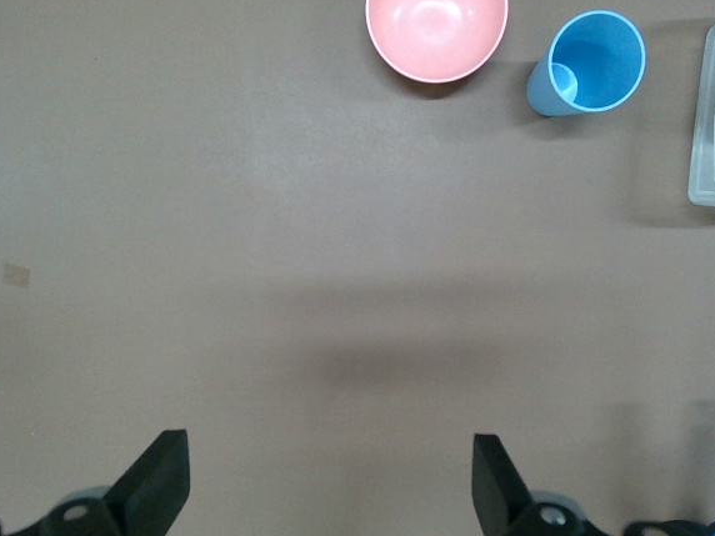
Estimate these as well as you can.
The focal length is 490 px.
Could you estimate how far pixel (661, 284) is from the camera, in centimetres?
Roughly 53.6 centimetres
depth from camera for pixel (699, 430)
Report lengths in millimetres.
Roughly 559 millimetres
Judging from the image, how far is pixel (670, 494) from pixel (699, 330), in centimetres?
Roughly 20.5 centimetres
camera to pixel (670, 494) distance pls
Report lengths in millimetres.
Roughly 571 millimetres
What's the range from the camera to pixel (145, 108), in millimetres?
Roughly 529 millimetres
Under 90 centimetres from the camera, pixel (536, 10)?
Yes
